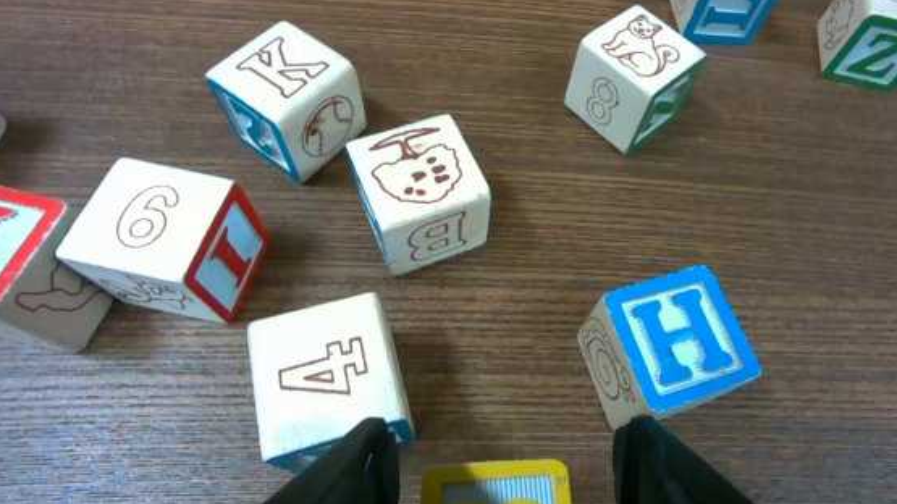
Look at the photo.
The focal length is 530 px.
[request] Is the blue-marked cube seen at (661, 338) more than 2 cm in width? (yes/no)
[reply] yes
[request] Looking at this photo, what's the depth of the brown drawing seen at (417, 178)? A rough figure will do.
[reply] about 14 cm
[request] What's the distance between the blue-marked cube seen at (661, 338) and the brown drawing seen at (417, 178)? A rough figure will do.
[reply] about 7 cm
